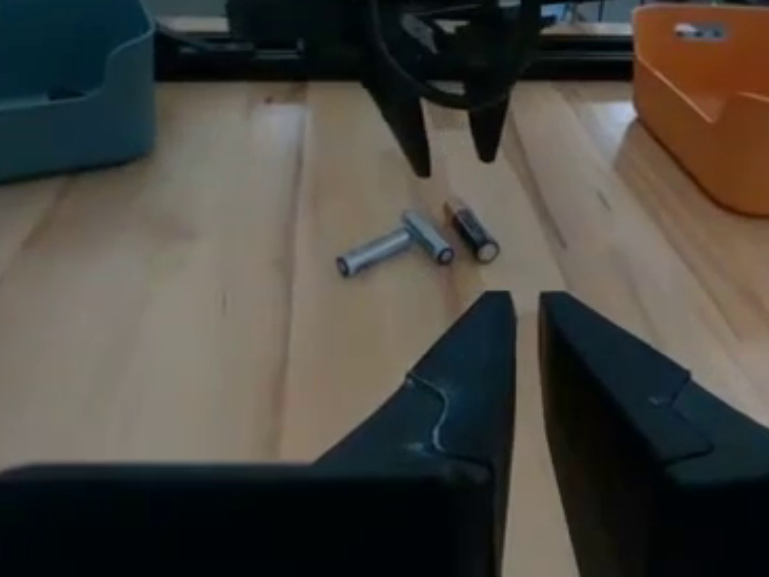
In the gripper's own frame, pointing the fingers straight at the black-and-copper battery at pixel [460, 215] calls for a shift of 8 mm to the left and 82 mm down.
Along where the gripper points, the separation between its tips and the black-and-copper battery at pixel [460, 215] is 252 mm.
